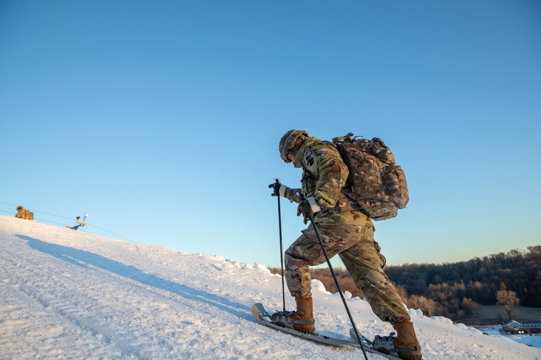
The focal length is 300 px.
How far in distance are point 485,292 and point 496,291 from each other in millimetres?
2702

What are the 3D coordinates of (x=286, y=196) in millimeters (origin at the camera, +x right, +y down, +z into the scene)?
(236, 251, 4493)

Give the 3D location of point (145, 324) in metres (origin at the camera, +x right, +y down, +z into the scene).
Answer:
(-1.21, 1.41, 2.95)

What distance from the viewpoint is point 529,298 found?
72457 millimetres

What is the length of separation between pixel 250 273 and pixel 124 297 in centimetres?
416

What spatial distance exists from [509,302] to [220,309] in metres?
87.2

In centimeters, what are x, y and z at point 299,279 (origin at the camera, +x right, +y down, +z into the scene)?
(36, 121, 367)

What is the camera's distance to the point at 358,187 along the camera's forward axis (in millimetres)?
3566

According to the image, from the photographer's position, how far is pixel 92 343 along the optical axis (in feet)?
7.76

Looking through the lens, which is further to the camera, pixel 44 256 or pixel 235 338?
pixel 44 256

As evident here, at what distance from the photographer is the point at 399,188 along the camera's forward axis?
11.4ft

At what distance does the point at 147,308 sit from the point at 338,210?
2451mm

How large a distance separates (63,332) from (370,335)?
11.8 feet

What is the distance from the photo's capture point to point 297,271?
12.2 ft

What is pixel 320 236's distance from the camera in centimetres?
357

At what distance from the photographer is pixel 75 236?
9416mm

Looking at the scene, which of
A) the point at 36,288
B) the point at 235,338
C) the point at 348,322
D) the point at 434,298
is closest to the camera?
the point at 235,338

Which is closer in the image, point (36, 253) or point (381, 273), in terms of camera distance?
point (381, 273)

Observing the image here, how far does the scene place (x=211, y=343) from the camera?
2764 mm

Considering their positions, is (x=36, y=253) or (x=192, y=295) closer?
(x=192, y=295)

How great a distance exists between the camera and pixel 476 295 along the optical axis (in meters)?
75.7

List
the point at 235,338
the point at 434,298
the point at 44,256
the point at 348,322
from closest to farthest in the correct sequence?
the point at 235,338
the point at 348,322
the point at 44,256
the point at 434,298

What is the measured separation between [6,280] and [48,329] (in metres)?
1.85
